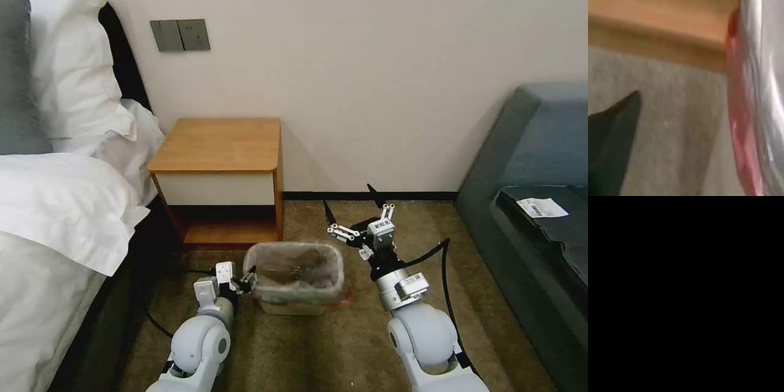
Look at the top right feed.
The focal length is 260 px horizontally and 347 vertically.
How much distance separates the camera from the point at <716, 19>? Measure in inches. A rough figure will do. ~17 inches.
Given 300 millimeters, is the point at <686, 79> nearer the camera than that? No.
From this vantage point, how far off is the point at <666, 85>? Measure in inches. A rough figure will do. ~17 inches.
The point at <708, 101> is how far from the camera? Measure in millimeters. ~432 millimeters.
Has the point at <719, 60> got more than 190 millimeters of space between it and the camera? Yes.
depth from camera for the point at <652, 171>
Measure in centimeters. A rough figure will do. ~37 centimeters.
